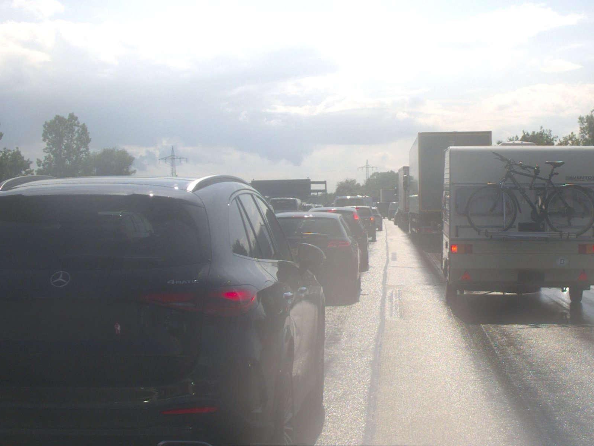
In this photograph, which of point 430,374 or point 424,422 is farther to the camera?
point 430,374

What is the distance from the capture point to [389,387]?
10.5 meters

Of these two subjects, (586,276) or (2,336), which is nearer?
(2,336)

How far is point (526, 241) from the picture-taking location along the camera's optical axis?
17.8 meters

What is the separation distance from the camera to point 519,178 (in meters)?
17.9

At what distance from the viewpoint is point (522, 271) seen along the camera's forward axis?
17949 mm

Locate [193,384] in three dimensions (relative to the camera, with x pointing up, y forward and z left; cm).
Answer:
(-68, 539, 44)

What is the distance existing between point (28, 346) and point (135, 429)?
0.63 meters

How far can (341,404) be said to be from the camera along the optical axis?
963 cm

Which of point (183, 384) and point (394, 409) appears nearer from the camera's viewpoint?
point (183, 384)

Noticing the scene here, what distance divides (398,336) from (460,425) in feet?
19.2

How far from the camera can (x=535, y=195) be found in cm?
1776

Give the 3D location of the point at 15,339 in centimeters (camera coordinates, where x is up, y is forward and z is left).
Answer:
(-50, 547, 121)

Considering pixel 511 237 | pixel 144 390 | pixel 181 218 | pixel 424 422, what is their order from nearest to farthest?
pixel 144 390
pixel 181 218
pixel 424 422
pixel 511 237

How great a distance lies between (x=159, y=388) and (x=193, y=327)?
0.30 meters

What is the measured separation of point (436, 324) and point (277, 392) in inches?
420

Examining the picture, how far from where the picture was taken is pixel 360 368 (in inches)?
460

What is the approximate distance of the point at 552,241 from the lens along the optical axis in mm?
17732

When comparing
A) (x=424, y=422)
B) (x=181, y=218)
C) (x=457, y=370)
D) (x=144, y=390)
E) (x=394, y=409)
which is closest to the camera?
(x=144, y=390)

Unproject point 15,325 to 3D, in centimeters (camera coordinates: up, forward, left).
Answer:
(-44, 550, 121)

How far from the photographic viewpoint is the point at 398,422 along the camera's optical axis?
8753 millimetres

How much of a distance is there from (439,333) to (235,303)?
9.94 metres

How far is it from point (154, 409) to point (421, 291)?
16761 millimetres
